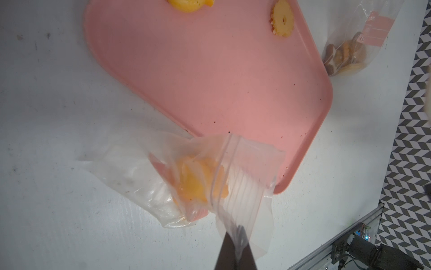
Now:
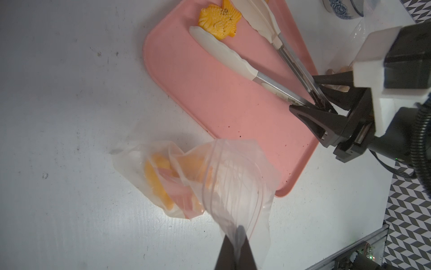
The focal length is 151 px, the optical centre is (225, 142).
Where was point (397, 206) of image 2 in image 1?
[392, 185]
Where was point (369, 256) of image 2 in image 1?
[365, 236]
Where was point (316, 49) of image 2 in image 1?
[315, 21]
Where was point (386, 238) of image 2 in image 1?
[381, 216]
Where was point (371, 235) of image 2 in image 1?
[367, 215]
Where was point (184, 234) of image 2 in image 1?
[171, 247]
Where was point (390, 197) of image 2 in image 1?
[387, 177]
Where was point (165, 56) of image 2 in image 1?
[121, 37]
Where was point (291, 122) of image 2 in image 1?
[287, 110]
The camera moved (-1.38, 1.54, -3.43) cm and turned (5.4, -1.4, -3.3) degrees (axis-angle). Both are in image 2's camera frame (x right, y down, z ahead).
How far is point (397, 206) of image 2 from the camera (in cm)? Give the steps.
Same point in image 1: (392, 185)
Lens distortion: small
Without the rotation = (392, 185) rotated by (-5.4, 1.4, 3.3) degrees = (403, 213)
Parallax in y = 213 - 206 = 7 px, too small to triangulate
Depth ≈ 58.7 cm
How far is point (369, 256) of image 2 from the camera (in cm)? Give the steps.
Same point in image 1: (365, 236)
Lens distortion: small, but non-square pixels can throw off triangulation
Depth ≈ 52.6 cm
